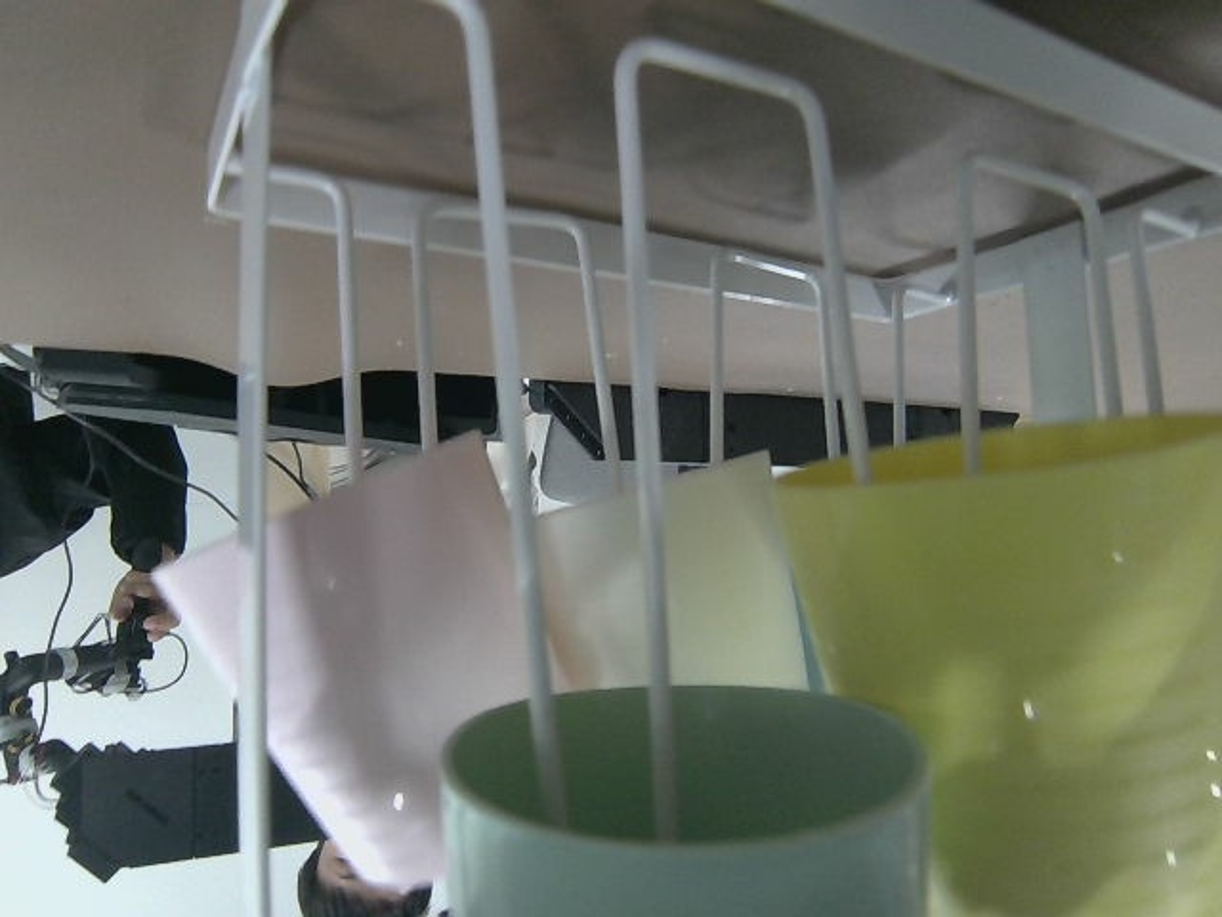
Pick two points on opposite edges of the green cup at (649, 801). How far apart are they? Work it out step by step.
Real size: about 6.4 cm
Opposite edges: (443, 801), (927, 801)
Size in pixels = 927 - 443 = 484 px
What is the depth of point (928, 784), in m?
0.117
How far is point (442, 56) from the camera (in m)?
0.168
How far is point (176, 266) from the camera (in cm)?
29.7
